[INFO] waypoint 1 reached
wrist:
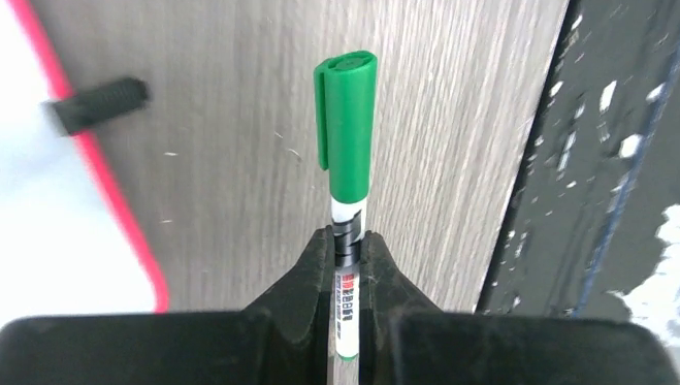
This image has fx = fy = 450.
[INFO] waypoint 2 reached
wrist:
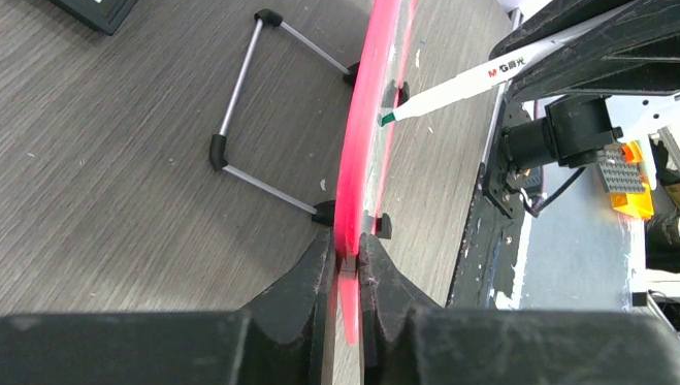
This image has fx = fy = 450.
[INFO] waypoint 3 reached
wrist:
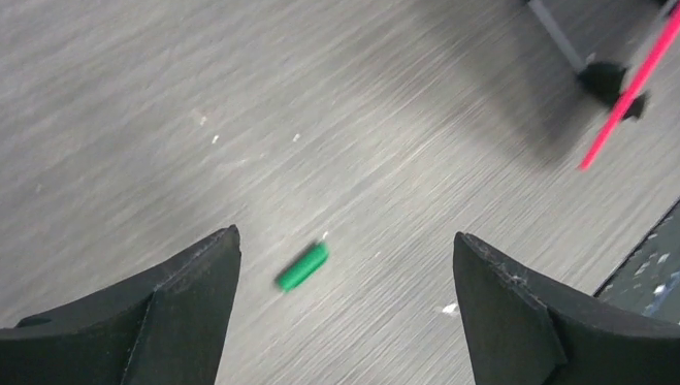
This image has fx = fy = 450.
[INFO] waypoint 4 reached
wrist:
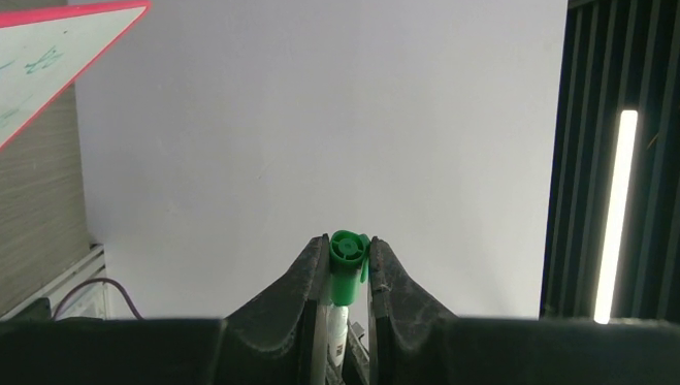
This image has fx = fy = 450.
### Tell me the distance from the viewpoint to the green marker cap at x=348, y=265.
0.141 m

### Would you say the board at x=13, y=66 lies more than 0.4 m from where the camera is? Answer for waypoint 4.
no

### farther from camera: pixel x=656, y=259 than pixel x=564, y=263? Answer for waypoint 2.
yes

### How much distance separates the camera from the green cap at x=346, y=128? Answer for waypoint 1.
0.108 m

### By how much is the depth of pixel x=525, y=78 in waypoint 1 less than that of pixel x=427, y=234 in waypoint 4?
0.685 m

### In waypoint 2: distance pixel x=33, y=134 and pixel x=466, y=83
0.237 m

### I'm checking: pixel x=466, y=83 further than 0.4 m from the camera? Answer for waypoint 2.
no

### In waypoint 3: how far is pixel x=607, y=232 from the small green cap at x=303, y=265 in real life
0.313 m

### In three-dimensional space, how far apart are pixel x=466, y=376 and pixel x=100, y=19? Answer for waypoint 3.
0.380 m

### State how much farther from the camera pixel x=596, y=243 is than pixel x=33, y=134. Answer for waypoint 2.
0.535 m

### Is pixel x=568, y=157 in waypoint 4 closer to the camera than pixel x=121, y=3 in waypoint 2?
no

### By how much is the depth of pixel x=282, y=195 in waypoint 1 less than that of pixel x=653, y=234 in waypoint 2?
3.073 m

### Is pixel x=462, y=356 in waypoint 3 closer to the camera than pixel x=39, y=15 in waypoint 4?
no

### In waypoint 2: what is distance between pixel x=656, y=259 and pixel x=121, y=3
4.034 m

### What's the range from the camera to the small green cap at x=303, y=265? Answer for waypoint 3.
0.317 m

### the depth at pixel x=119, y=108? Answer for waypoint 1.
0.168 m

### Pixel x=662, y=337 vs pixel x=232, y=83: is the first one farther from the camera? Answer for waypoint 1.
yes

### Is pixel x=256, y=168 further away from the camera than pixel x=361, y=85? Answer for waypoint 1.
yes

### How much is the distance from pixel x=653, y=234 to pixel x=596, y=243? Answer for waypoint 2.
3.164 m

